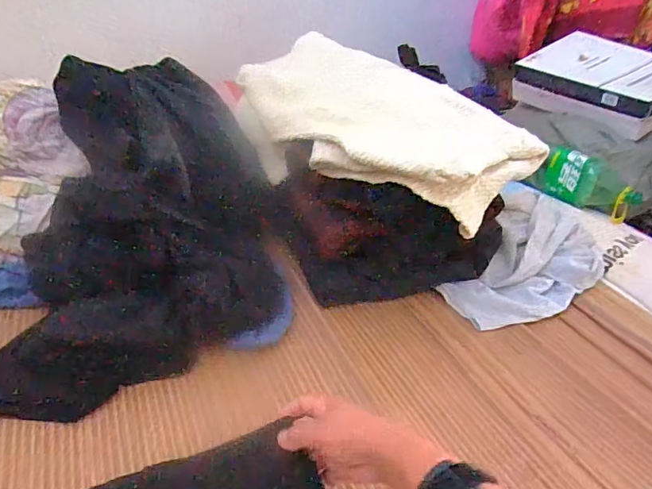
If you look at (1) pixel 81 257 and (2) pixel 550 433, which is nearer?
(2) pixel 550 433

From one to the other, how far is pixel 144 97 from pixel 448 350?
1.867ft

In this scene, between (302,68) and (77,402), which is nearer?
(77,402)

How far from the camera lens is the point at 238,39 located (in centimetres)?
168.7

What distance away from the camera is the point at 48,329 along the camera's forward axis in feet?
2.000

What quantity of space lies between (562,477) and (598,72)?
33.99 inches

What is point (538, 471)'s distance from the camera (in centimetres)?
51.8

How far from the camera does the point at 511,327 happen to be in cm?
70.3

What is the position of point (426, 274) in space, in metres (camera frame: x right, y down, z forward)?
(0.158, 0.047, 0.749)

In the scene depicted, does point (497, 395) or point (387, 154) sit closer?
point (497, 395)

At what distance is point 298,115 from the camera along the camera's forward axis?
0.730 meters

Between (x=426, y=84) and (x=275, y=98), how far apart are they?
0.234m

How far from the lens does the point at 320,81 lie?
75.8 centimetres

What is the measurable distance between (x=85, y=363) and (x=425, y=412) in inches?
16.34

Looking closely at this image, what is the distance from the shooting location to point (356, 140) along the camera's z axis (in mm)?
695

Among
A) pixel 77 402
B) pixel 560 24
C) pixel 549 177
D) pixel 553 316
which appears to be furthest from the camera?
pixel 560 24

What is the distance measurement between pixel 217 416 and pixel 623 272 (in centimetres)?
67.5

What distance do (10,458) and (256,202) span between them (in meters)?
0.430

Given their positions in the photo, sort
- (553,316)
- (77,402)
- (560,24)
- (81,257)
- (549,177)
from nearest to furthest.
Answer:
(77,402) < (81,257) < (553,316) < (549,177) < (560,24)

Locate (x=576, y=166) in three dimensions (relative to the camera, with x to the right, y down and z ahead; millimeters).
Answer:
(498, -155, 932)

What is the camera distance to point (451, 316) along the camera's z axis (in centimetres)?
71.4

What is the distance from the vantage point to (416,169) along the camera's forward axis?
59.4 cm

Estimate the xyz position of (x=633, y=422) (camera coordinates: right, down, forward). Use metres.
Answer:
(0.374, 0.217, 0.569)
